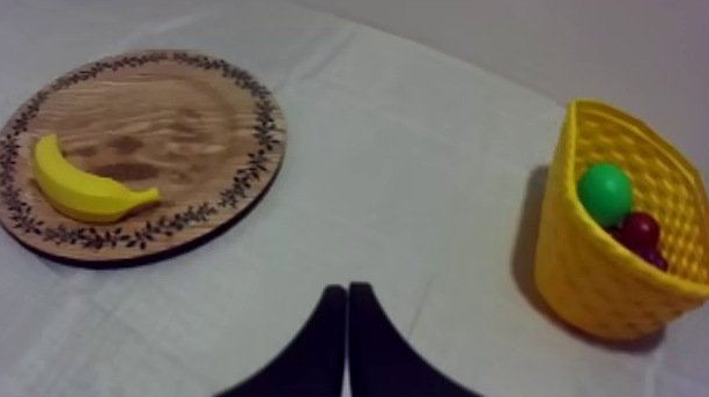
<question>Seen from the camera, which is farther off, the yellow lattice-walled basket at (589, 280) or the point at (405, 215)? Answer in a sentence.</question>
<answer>The point at (405, 215) is the more distant one.</answer>
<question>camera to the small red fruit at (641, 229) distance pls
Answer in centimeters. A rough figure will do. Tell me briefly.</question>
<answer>Looks like 37 centimeters.</answer>
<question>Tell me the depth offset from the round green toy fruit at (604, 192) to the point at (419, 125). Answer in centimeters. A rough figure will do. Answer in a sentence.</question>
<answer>The point at (419, 125) is 9 centimeters farther back.</answer>
